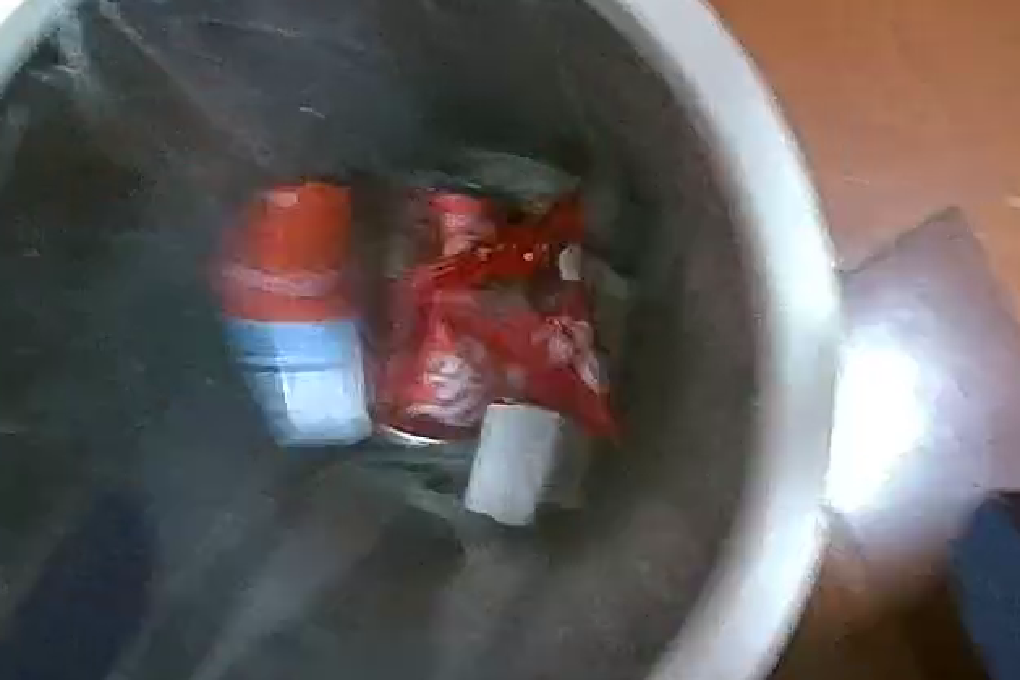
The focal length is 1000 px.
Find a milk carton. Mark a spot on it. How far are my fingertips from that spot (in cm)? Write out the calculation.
Where the fingertips would meet: pixel (557, 491), depth ≈ 12.9 cm
Milk carton: pixel (289, 314), depth ≈ 36.1 cm
Forward = object depth − fingertip depth = 36.1 − 12.9 = 23.2 cm
Right of the fingertips ≈ -9.7 cm
Down from the fingertips ≈ 0.0 cm
Total distance = √(forward² + right² + down²) = √(23.2² + (-9.7)² + 0.0²) = 25.1 cm
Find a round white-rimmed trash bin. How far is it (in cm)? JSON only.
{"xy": [731, 88], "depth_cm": 19.3}
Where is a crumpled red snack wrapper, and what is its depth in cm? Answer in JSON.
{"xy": [496, 314], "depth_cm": 40.3}
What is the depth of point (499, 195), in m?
0.412
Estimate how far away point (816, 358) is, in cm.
18.8
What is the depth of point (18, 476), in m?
0.258
